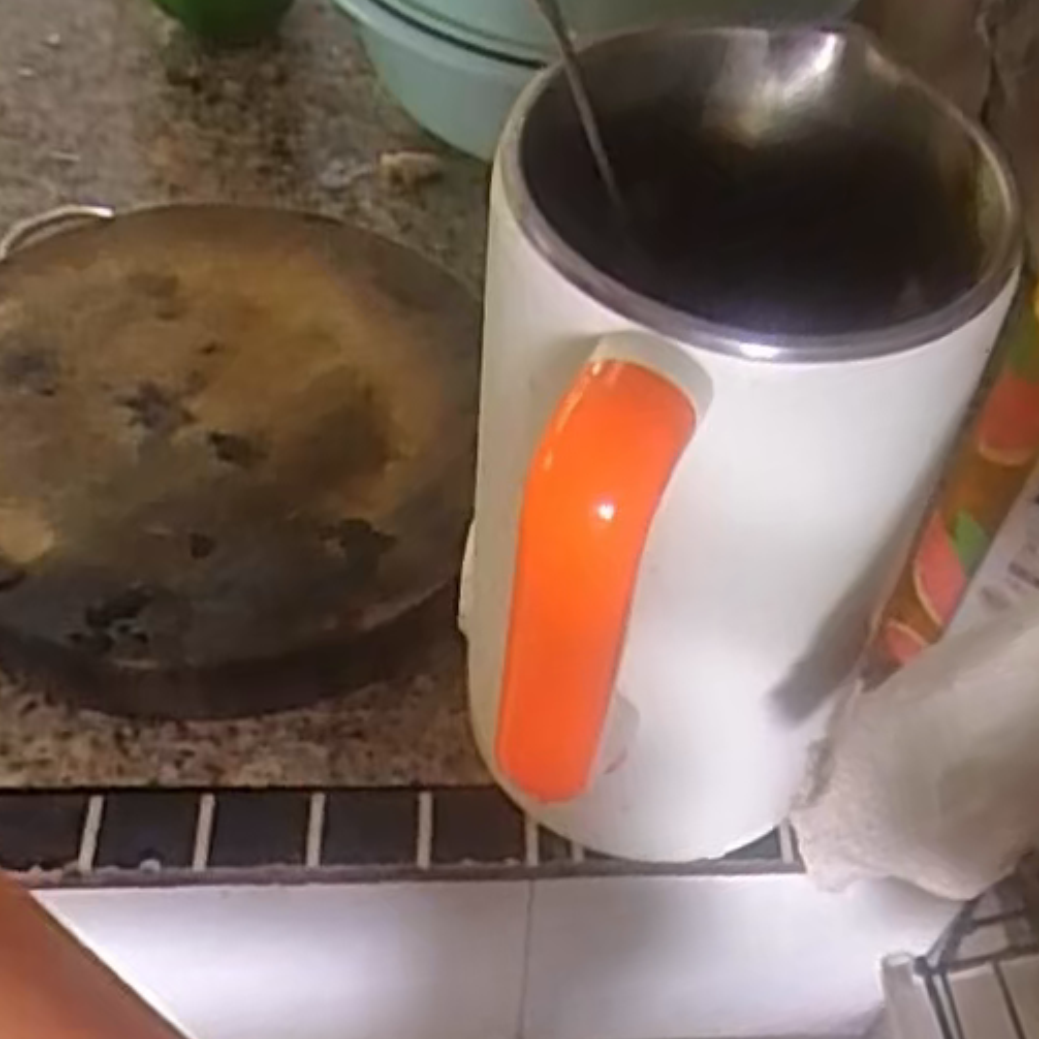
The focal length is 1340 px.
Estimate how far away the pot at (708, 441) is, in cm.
42.4
